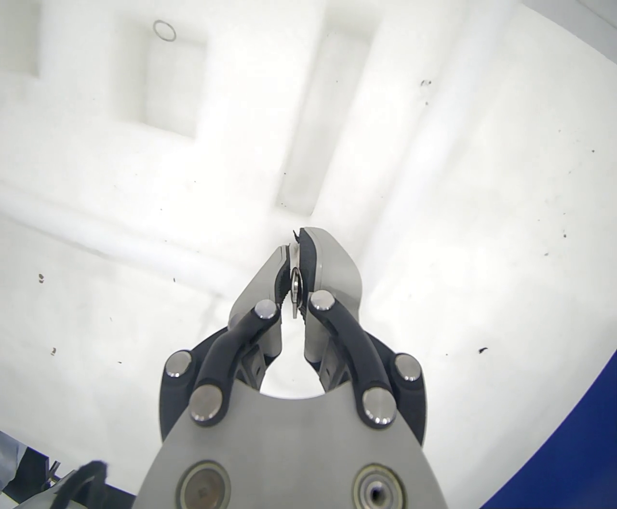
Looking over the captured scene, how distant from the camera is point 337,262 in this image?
0.313 ft

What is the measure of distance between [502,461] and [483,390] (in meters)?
0.122

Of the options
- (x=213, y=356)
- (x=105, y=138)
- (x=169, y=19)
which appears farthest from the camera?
(x=105, y=138)

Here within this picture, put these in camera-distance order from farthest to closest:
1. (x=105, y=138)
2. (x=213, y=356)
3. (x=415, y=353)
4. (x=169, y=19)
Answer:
(x=415, y=353)
(x=105, y=138)
(x=169, y=19)
(x=213, y=356)

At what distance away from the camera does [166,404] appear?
6.3cm

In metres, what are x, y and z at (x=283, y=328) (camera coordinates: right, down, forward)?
(-0.016, 0.071, 0.198)

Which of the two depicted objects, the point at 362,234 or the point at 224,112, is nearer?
the point at 224,112

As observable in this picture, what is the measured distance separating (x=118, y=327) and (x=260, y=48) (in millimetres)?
253

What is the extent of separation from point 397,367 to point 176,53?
0.649 ft

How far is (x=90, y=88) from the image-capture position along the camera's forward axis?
13.7 cm

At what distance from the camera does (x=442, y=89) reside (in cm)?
13.4

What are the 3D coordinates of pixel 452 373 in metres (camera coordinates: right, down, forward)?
(0.138, 0.115, 0.201)

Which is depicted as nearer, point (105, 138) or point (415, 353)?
point (105, 138)

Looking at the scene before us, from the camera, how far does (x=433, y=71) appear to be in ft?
0.424

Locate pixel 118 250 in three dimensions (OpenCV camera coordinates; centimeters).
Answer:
(-15.3, 0.3, 18.8)

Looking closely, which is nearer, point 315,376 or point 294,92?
point 294,92

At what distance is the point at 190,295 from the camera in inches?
7.67

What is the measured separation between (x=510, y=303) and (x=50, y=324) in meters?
0.427

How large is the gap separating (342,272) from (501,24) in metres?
0.188

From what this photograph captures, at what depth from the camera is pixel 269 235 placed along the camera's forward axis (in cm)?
16.4

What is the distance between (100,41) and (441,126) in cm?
22.0

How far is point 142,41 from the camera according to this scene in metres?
0.128

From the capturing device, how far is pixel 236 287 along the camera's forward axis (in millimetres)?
191
